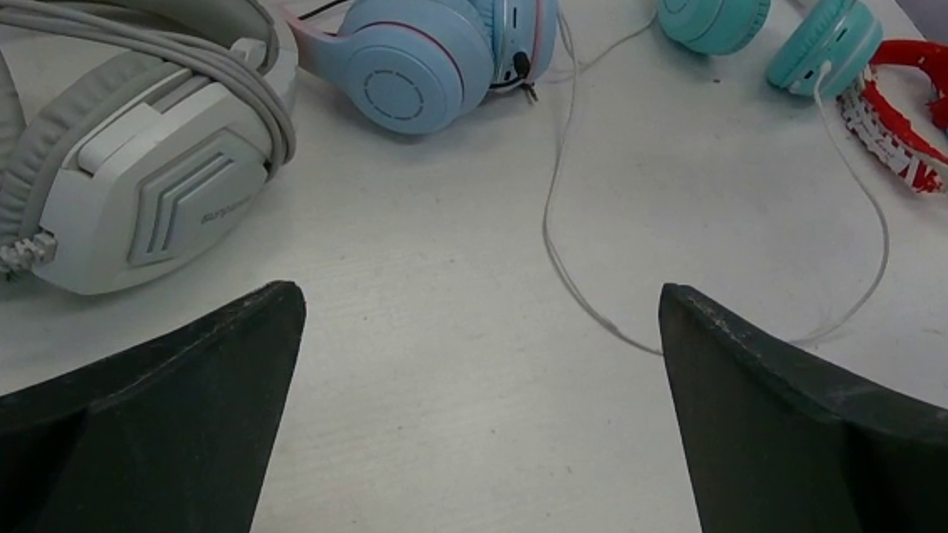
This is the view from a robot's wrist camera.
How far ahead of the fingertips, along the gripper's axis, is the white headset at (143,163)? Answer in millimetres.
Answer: Around 79 mm to go.
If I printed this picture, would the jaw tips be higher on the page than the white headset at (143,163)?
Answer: No.
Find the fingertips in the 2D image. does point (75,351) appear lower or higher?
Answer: Point (75,351) is lower in the 2D image.
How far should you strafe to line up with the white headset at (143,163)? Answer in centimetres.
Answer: I'd say 12 cm to the left.
